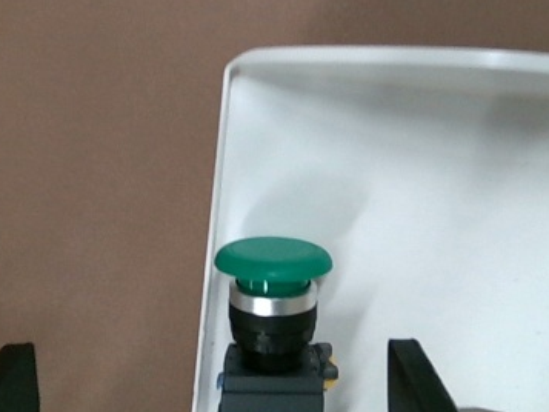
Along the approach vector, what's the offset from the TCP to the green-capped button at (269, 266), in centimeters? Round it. 2 centimeters
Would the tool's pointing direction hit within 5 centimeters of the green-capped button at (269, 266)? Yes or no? yes
